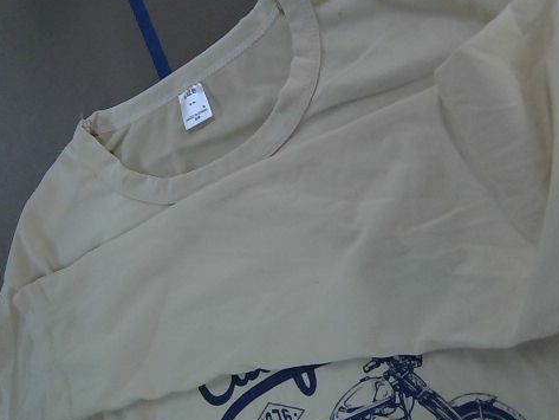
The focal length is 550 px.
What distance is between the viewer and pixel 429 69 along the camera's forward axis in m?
0.287

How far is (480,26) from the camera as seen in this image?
0.276m

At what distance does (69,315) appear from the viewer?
392 millimetres

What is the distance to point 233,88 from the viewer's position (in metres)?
0.337

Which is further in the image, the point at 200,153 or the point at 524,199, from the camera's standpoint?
the point at 200,153

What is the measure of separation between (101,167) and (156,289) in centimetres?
9.2

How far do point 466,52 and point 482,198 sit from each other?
0.078 m

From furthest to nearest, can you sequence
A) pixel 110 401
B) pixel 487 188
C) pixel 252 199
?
pixel 110 401
pixel 252 199
pixel 487 188

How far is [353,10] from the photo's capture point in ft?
0.994

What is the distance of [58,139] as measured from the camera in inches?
15.73

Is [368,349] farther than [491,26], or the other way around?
[368,349]

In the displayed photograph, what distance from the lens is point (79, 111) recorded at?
0.390 metres

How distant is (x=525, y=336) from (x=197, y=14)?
0.866ft

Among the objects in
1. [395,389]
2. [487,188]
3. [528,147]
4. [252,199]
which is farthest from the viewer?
[252,199]

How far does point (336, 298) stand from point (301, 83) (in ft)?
0.412

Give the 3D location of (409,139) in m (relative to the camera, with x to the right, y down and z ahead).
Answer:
(0.070, -0.038, 0.293)

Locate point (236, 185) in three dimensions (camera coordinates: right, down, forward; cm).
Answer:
(-2.6, -1.5, 33.6)

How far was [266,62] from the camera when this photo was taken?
32.7 centimetres

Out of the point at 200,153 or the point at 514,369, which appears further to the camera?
the point at 200,153

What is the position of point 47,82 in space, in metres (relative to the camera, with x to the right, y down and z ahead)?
(-0.172, -0.095, 0.402)

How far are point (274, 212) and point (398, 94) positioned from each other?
0.324 ft

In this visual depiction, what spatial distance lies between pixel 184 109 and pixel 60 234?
13.4cm

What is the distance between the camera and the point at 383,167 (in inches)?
11.78
